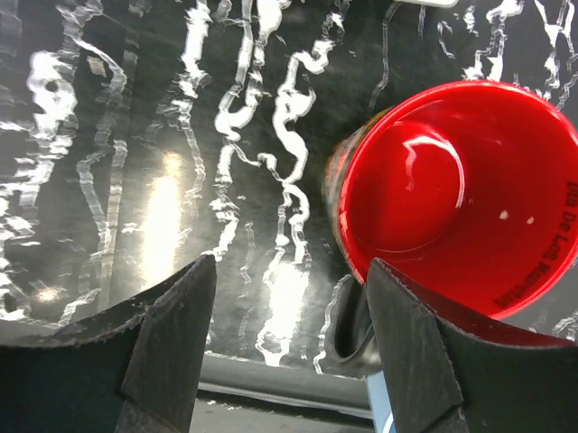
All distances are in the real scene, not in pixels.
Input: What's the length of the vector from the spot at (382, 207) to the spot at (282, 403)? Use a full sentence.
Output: The spot at (282, 403) lies at a distance from the spot at (382, 207) of about 18.3 cm.
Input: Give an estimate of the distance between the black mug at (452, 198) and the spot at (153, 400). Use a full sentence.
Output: The straight-line distance between the black mug at (452, 198) and the spot at (153, 400) is 20.1 cm.
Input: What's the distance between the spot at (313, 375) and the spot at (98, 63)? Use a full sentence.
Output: From the spot at (313, 375) to the spot at (98, 63) it is 28.0 cm.
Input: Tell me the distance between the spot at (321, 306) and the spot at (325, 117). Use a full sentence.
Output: Going straight from the spot at (321, 306) to the spot at (325, 117) covers 13.9 cm.
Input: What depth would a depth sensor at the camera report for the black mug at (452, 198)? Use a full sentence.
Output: The range from the camera to the black mug at (452, 198) is 22.3 cm.
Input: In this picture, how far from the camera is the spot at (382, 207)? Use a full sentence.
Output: The spot at (382, 207) lies at roughly 23.1 cm from the camera.
